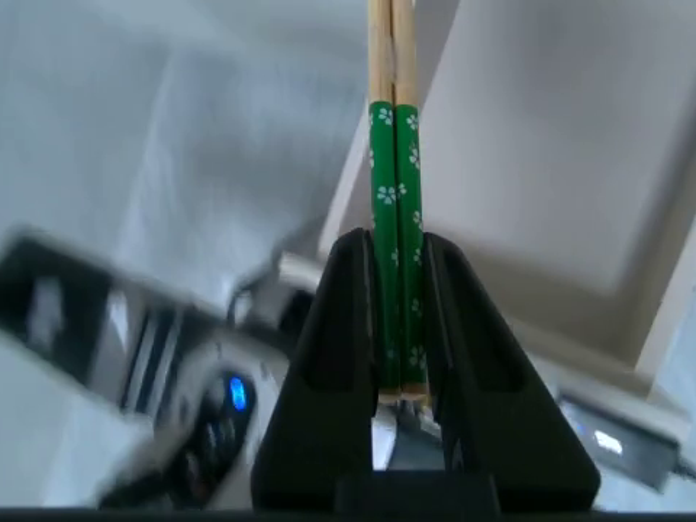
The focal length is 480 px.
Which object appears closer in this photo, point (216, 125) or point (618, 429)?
point (618, 429)

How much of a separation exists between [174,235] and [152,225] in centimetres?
8.4

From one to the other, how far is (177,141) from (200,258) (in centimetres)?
31.8

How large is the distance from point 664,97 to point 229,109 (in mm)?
966

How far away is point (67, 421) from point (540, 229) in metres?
1.597

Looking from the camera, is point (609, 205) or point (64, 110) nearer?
point (609, 205)

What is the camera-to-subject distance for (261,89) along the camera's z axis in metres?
1.165

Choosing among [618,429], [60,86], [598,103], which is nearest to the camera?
[618,429]

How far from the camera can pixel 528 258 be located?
1.902 ft

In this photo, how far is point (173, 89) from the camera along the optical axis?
4.154 feet

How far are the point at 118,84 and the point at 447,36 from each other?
91.3 centimetres

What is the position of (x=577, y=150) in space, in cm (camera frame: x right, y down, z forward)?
(27.6, -13.3, 56.0)

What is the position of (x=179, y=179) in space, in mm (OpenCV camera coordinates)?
(-448, -217, 1271)

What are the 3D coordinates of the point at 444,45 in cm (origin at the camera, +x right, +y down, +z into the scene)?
(12.1, -26.8, 58.6)

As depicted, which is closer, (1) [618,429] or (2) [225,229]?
(1) [618,429]

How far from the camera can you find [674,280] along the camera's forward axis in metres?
0.413

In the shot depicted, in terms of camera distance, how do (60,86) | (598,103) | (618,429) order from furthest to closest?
1. (60,86)
2. (598,103)
3. (618,429)

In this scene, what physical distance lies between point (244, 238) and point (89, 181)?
0.427 m

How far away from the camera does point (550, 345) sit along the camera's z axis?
0.456m

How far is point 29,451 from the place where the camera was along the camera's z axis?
1.535 meters

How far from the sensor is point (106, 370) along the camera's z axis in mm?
581

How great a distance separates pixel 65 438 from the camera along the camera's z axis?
1.549 meters

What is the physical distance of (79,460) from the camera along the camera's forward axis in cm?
153.0
